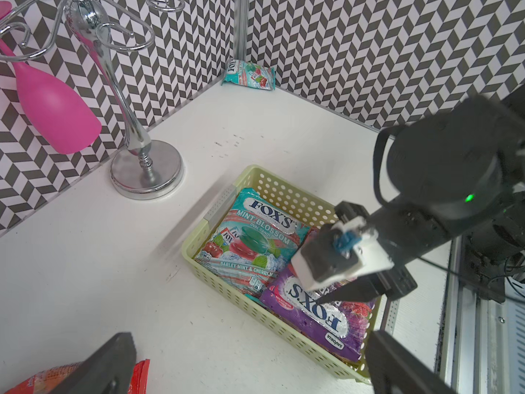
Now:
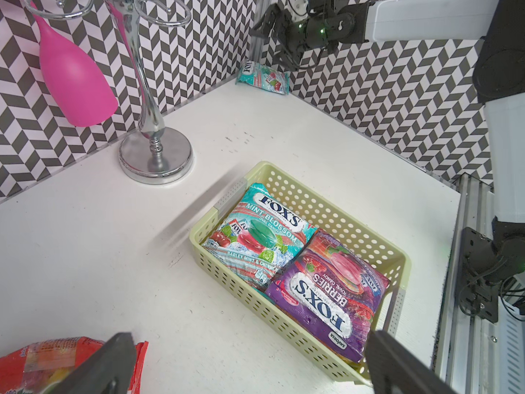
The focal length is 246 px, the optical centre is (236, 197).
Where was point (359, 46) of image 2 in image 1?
[343, 31]
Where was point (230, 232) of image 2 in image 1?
[222, 242]
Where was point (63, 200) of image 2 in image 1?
[60, 225]
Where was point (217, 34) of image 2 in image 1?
[198, 38]
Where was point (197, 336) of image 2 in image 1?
[199, 347]
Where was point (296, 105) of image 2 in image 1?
[284, 99]
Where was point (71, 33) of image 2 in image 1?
[48, 62]
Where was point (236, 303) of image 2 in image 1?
[236, 310]
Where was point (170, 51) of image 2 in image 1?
[150, 64]
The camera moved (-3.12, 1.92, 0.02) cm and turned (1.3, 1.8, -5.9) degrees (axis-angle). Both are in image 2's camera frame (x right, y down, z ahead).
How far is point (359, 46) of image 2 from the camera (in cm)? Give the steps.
Match in image 1: (343, 31)
Lens distortion: small, but non-square pixels can throw off triangulation
Depth by eye ≈ 64.2 cm
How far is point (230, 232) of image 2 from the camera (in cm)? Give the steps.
Match in image 1: (222, 242)
Lens distortion: small
Without the rotation = (222, 242) rotated by (-1.3, -1.8, 5.9) degrees = (209, 246)
Parallax in x = 209 - 230 = -21 px
Pixels from centre = 209 - 236 = -27 px
Depth = (focal length · move right - pixels from centre · move ahead) / parallax = (246 · (-3.12) - (-27) · 0.02) / (-21) = (-767.52 - (-0.54)) / (-21) = -766.98 / (-21) = 36.5 cm
